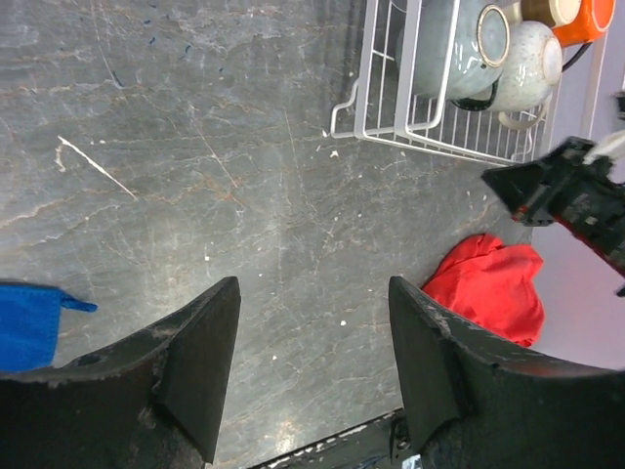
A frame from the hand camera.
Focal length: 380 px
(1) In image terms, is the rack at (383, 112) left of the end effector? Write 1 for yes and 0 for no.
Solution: 0
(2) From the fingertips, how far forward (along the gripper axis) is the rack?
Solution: 32.3 cm
